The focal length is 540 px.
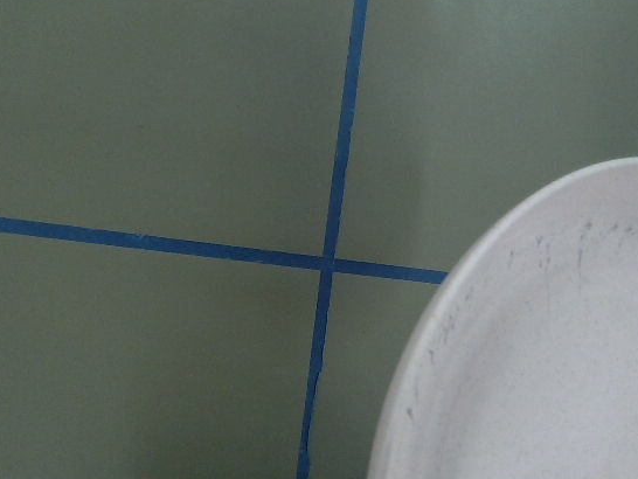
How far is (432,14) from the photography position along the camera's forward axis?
416 millimetres

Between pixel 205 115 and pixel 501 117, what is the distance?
0.23m

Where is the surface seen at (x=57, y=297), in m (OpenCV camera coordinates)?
(-0.176, 0.039, 0.369)

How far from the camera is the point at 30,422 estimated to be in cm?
36.5

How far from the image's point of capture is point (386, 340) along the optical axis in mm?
406

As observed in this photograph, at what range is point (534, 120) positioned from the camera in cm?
42.8

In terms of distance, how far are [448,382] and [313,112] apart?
261 mm

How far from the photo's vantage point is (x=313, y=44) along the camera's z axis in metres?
0.40

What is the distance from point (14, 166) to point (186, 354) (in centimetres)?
17.1

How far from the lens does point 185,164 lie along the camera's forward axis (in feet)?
1.26

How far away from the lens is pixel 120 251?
376mm

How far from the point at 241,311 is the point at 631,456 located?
255 mm

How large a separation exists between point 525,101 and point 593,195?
257 mm

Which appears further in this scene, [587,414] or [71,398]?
[71,398]

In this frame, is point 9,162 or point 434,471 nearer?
point 434,471

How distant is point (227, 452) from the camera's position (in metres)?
0.39

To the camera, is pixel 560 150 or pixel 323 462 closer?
pixel 323 462

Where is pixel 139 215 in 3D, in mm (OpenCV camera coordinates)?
(-124, -17, 379)

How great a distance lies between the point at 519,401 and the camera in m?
0.20

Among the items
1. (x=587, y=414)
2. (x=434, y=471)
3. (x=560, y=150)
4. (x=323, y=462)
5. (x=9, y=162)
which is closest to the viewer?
(x=434, y=471)

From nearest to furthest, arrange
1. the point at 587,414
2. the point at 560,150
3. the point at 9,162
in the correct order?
1. the point at 587,414
2. the point at 9,162
3. the point at 560,150

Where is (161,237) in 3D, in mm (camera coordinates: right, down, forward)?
(-109, -1, 381)

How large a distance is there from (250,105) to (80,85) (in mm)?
115
